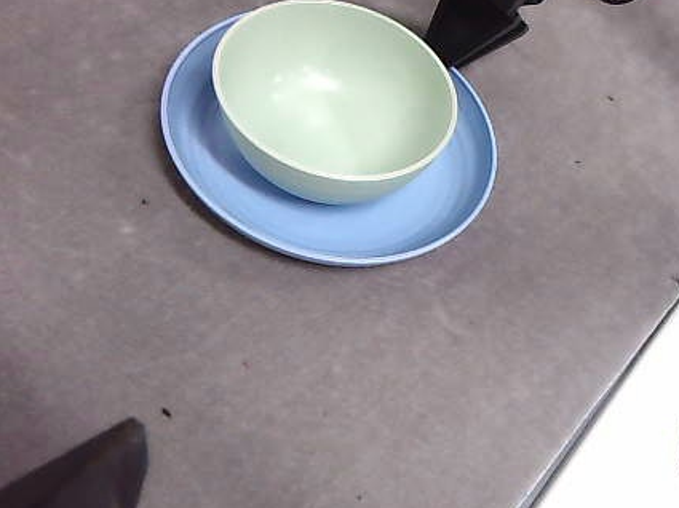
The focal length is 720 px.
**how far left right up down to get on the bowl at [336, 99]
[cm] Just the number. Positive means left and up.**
[5.4, 0.5]

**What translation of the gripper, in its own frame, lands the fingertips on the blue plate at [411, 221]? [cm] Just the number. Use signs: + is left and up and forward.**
[0.5, -5.7, 30.6]

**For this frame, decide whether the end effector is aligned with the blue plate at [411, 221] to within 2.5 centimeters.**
no

